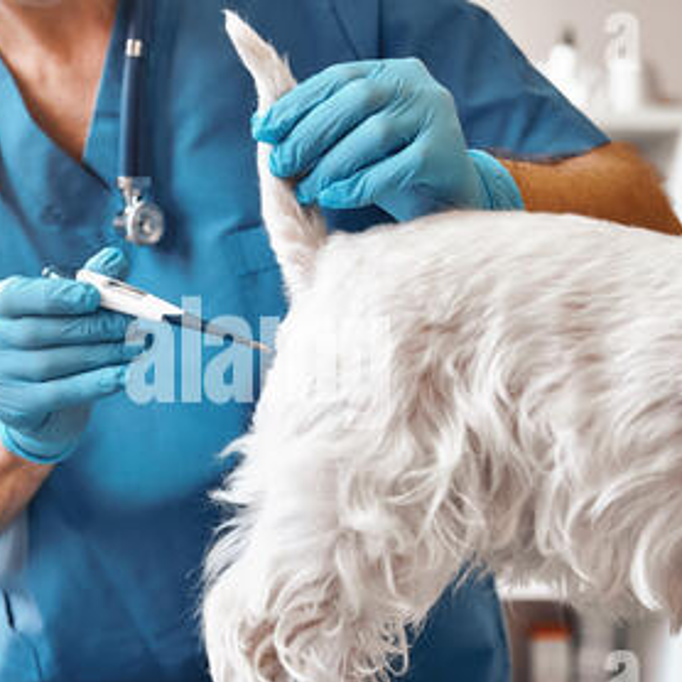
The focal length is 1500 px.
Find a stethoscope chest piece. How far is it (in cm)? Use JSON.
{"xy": [138, 217], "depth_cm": 102.9}
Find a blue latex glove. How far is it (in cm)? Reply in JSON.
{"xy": [381, 143], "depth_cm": 87.4}
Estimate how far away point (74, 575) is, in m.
1.096
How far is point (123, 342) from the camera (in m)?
0.955
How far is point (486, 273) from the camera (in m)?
0.773
